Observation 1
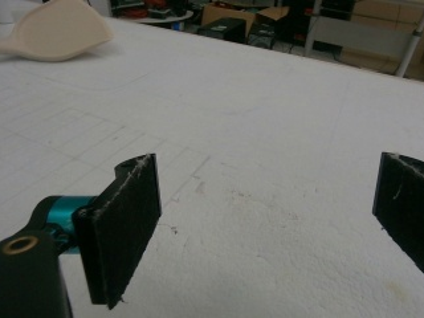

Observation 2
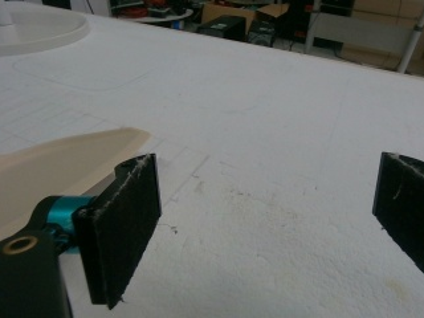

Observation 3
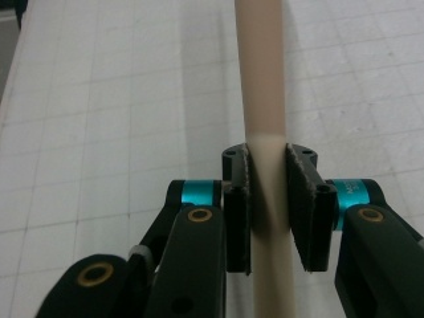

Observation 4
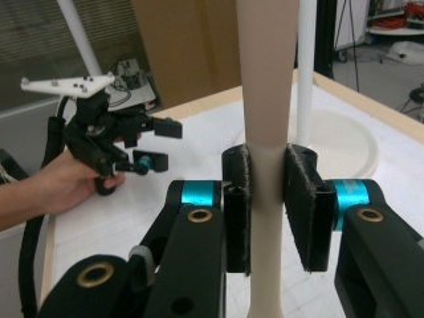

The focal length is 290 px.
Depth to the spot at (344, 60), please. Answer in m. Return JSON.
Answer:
{"result_m": 2.291}
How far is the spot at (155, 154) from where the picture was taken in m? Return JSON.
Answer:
{"result_m": 0.329}
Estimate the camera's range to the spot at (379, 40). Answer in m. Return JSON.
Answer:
{"result_m": 2.543}
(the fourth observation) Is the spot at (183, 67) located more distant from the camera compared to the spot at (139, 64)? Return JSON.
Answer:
{"result": false}
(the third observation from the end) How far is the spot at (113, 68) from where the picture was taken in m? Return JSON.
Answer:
{"result_m": 0.335}
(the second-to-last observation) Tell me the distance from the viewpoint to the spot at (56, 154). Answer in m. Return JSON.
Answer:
{"result_m": 0.149}
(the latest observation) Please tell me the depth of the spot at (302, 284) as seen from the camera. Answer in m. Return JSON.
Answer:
{"result_m": 0.268}
